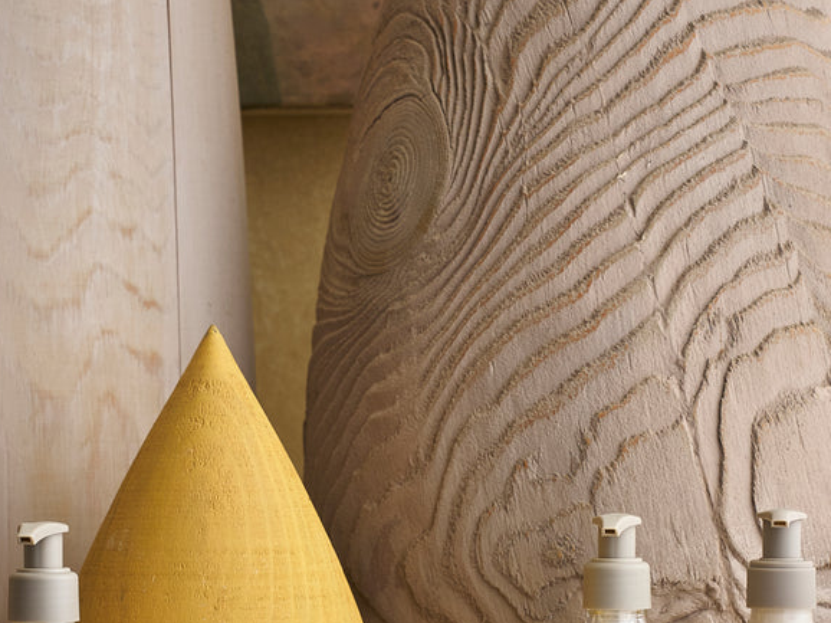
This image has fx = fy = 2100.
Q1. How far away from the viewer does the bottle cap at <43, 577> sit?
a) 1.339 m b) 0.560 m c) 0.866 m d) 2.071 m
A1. c)

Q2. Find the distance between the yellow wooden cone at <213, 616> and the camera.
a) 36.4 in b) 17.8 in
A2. a)

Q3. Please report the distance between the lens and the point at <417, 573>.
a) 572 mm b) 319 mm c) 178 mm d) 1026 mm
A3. d)

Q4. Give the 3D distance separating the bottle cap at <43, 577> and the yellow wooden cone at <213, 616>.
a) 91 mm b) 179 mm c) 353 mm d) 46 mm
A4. a)

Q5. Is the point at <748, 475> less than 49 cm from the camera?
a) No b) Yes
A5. a)

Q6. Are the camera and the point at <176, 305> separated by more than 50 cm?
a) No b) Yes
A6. b)

